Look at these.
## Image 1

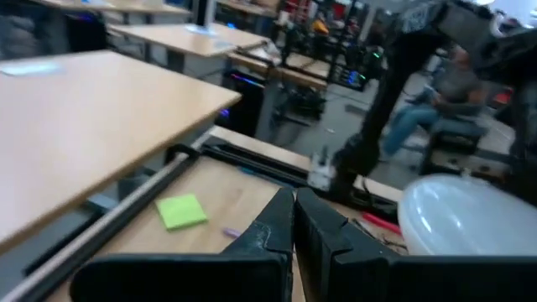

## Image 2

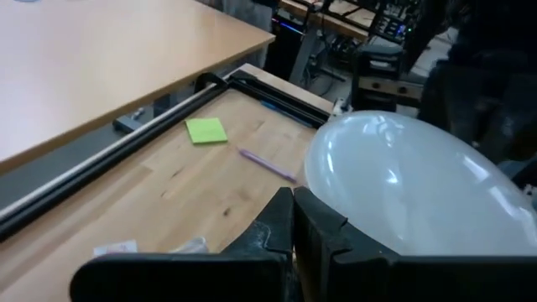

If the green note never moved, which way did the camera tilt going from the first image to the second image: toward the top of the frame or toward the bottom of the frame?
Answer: toward the bottom of the frame
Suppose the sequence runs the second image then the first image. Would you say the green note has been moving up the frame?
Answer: no
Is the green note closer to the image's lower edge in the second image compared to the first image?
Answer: no
